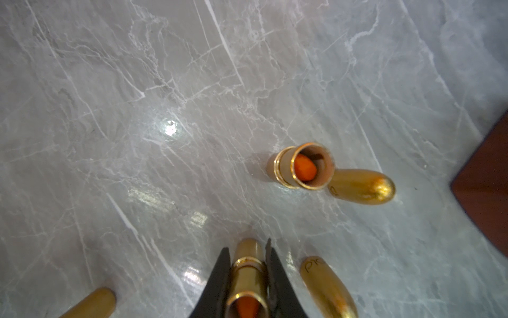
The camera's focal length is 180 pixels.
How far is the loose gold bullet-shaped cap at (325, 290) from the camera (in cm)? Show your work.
Real span: about 1.8 cm
Edges: (313, 299), (341, 281)
Apparent span = sqrt((341 - 313)^2 + (299 - 281)^2) = 33 px
Depth = focal length * real span / apparent span = 180 * 1.8 / 33 = 9.8 cm
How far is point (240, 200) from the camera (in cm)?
12.0
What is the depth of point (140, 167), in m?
0.12
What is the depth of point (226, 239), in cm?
11.8
